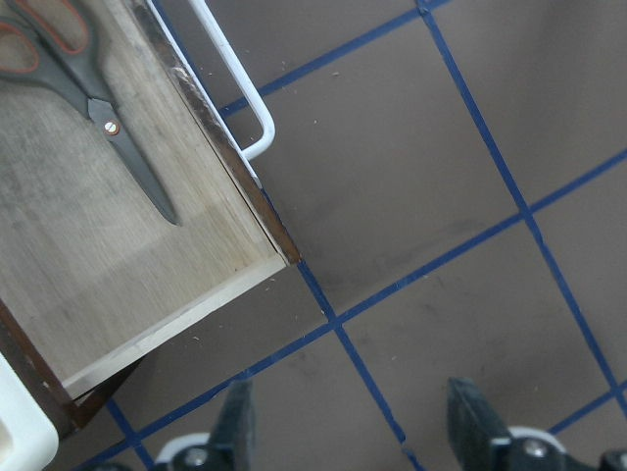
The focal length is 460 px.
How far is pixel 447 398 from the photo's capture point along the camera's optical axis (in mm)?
495

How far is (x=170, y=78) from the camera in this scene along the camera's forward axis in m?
0.279

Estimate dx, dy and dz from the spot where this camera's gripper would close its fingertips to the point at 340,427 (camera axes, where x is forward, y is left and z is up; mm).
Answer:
(324, -15, -145)

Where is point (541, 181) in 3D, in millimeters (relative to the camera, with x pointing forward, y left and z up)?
(491, -244, 60)

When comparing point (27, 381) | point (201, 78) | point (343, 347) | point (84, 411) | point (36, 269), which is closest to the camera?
point (27, 381)

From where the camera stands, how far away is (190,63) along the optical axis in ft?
1.473

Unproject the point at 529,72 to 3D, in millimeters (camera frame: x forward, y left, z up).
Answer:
(482, -228, 175)

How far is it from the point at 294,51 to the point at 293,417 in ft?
1.237

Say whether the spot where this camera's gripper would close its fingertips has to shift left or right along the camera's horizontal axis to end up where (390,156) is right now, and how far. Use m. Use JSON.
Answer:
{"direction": "right", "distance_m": 0.066}

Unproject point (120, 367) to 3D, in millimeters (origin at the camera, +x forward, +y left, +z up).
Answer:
(285, 122, -82)

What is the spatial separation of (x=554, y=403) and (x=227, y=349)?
367mm

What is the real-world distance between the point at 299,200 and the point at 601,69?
0.357m

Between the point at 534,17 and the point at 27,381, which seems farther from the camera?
the point at 534,17

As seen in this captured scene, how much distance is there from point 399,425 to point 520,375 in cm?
14.6

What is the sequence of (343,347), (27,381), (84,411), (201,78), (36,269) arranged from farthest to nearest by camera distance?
(343,347), (201,78), (36,269), (84,411), (27,381)

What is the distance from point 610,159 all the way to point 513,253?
0.493ft

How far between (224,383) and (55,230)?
234 mm

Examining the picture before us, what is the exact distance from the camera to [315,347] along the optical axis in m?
0.477

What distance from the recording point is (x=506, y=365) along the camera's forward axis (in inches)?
19.66

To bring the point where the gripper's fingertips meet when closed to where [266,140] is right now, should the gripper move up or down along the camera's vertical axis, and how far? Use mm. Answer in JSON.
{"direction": "up", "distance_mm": 123}

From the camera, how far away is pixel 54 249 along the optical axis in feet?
1.056

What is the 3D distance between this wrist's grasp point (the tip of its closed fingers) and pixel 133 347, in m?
0.178

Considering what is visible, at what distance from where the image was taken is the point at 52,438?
0.797ft

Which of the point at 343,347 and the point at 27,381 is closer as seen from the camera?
the point at 27,381

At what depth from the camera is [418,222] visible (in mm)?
480

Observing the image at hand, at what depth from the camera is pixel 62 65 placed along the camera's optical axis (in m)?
0.312

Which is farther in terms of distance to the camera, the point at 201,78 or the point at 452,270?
the point at 452,270
